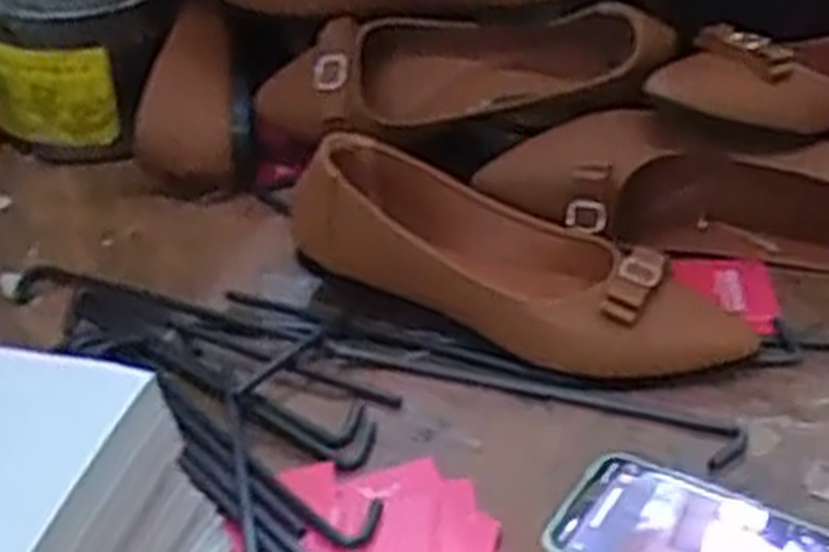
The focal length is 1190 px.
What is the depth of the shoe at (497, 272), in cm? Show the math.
Opposite edges: (296, 183), (742, 361)
Physical span across the line of sight ~ 25.7 cm
Apparent span = sqrt((742 - 296)**2 + (361 - 183)**2) = 480 px
Depth = focal length * physical span / apparent span = 1190 * 25.7 / 480 = 63.7 cm
